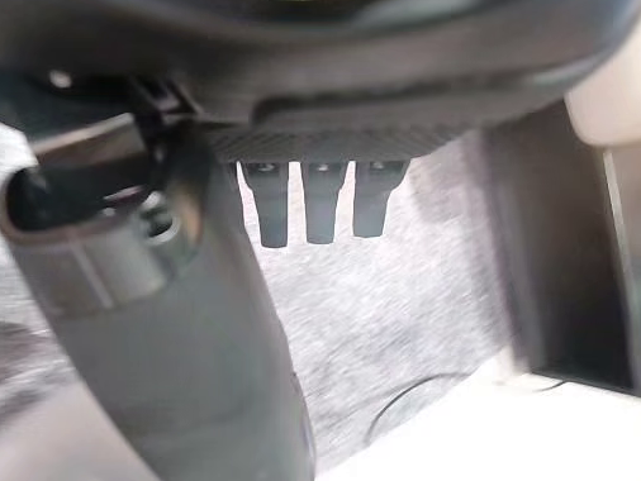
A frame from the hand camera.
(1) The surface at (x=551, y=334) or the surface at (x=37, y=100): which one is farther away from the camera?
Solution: I think the surface at (x=551, y=334).
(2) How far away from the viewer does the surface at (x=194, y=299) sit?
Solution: Somewhere near 6.4 cm.
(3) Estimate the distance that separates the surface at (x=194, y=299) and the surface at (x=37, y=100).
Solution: Roughly 3.7 cm in a straight line.
